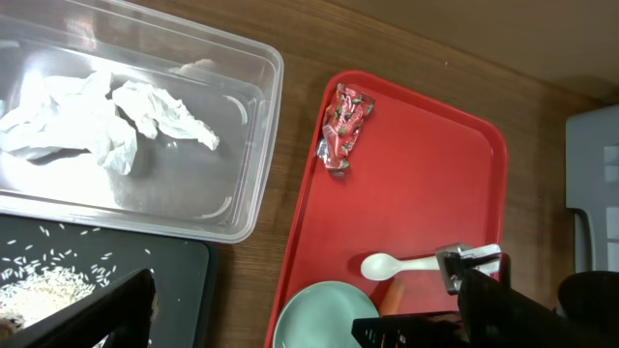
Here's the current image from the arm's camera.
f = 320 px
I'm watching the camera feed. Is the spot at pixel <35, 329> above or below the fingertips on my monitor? In the 2D image, the spot at pixel <35, 329> is below the fingertips.
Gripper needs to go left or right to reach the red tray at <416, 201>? My answer: right.
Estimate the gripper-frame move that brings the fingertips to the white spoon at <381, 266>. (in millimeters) The fingertips will meet the white spoon at <381, 266> after a gripper-frame move of 88 millimeters right, 199 millimeters down and 226 millimeters forward.
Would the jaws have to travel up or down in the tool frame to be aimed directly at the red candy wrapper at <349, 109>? For pointing at the red candy wrapper at <349, 109>, the required vertical shift in the gripper's frame is down.
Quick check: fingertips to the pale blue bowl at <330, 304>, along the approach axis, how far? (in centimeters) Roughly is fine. 18 centimeters more.
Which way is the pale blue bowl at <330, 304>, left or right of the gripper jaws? Right.
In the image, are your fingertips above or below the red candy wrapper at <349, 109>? The fingertips appear below the red candy wrapper at <349, 109> in the image.
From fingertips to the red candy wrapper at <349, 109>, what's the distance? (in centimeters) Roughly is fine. Around 33 centimeters to the red candy wrapper at <349, 109>.
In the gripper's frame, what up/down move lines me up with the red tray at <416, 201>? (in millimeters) The up/down offset of the red tray at <416, 201> from the tool axis, in the end effector's frame, is 150 millimeters down.
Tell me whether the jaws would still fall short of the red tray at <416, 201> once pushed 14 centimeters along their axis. Yep
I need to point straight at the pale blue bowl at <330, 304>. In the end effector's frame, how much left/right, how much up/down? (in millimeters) Aligning the claw with the pale blue bowl at <330, 304> in the gripper frame takes 23 millimeters right and 213 millimeters down.
